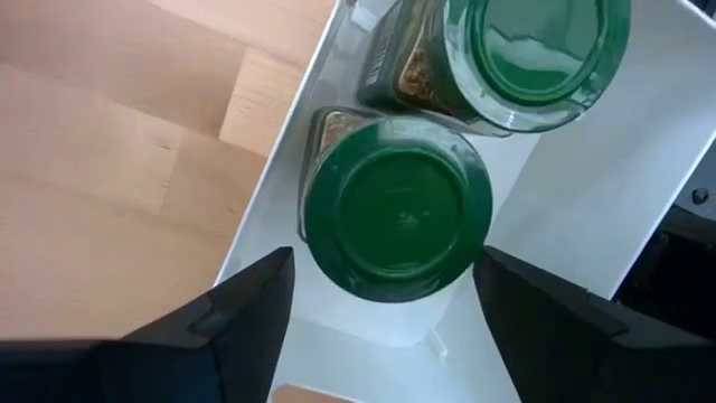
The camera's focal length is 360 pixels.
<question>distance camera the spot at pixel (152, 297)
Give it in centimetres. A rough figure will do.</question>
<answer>Estimated at 19 cm.</answer>
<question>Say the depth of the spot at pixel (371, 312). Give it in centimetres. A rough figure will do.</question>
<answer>Roughly 21 cm.</answer>
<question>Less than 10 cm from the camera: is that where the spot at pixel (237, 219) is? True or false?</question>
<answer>false</answer>
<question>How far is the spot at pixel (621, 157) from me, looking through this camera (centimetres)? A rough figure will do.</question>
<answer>Its depth is about 16 cm.</answer>
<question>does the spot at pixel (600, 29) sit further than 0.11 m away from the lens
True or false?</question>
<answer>false</answer>
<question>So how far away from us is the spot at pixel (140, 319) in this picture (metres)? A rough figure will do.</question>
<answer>Around 0.20 m.</answer>
